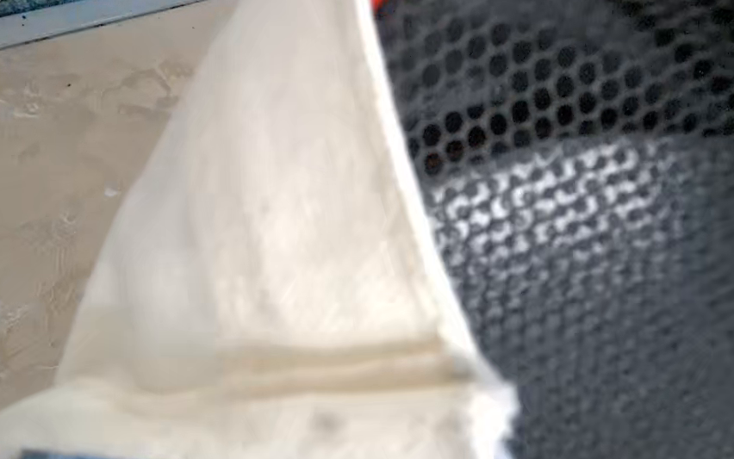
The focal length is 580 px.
**Question:** depth from camera for pixel column 107, row 9
[centimetres]
**Answer:** 40.3 cm

**Question:** Is the camera more than 20 cm away from pixel column 464, row 40?
**Answer:** No

**Question:** Estimate how far pixel column 72, row 20 lies from pixel column 107, row 9 in the physical scene. [centimetres]
**Answer:** 2.5 cm

**Question:** Is the gap between the camera and pixel column 534, row 269 smaller than 4 cm?
**Answer:** No

**Question:** Tell me if pixel column 236, row 140 is nearer to the camera than 11 cm.
**Answer:** Yes

**Question:** Give an estimate of the distance between pixel column 336, row 210 and pixel column 236, row 140. [centimetres]
**Answer:** 1.5 cm

**Question:** Estimate the distance between the camera and pixel column 336, row 210. [centimetres]
**Answer:** 6.0 cm

